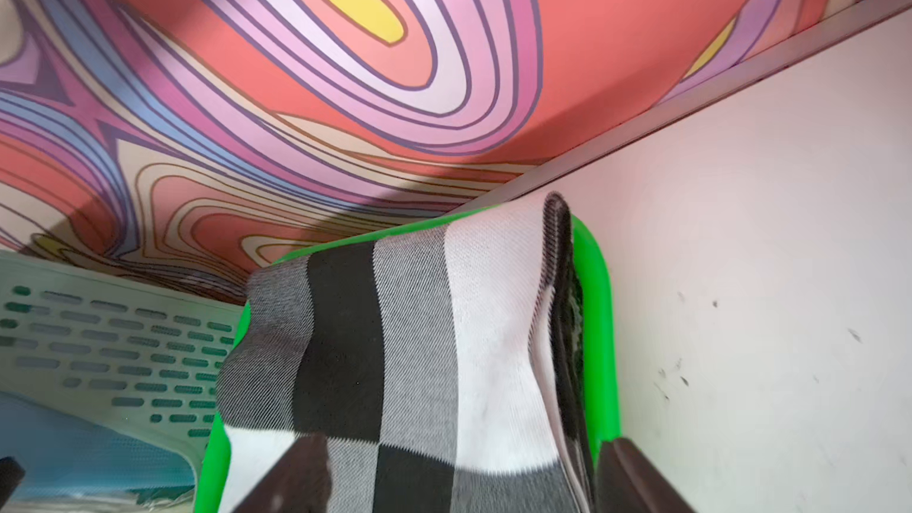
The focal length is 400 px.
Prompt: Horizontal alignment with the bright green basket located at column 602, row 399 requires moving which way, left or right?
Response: right

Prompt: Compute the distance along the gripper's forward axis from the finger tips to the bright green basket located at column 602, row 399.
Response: 3.5 in

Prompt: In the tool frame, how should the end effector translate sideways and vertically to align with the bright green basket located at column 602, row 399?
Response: 2.7 in right, 3.1 in down

